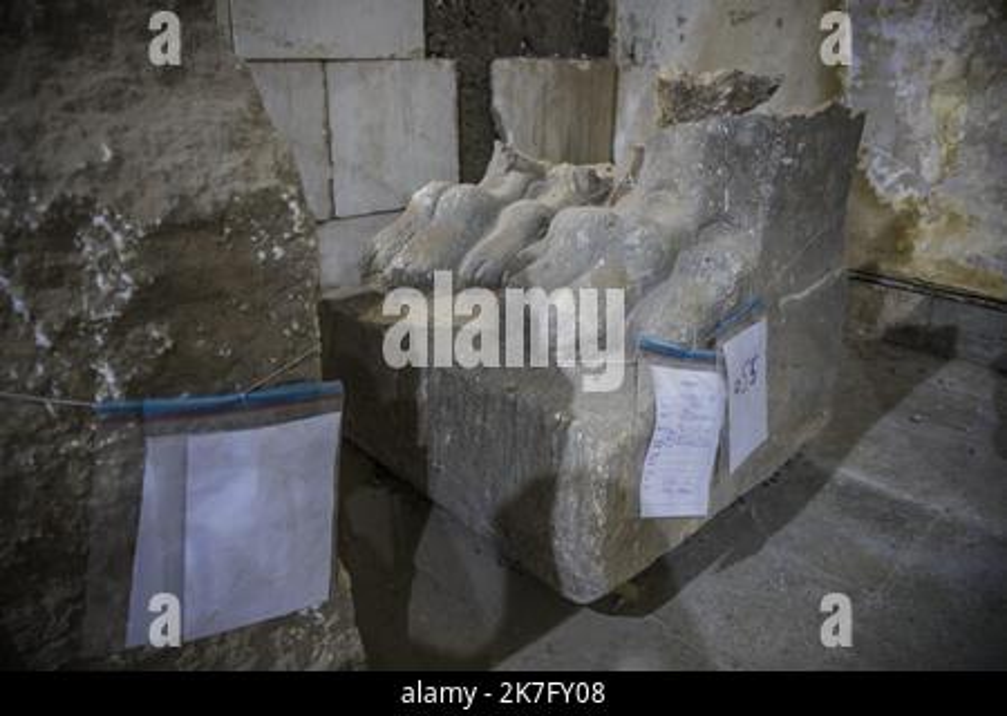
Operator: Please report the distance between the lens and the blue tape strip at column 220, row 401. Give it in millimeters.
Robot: 1132 mm
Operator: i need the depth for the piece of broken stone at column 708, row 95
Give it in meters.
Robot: 1.834 m
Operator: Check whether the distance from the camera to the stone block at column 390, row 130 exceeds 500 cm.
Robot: Nope
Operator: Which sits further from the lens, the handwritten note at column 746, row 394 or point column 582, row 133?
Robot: Point column 582, row 133
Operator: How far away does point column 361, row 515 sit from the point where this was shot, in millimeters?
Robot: 1897 mm
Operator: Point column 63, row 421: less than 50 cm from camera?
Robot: Nope
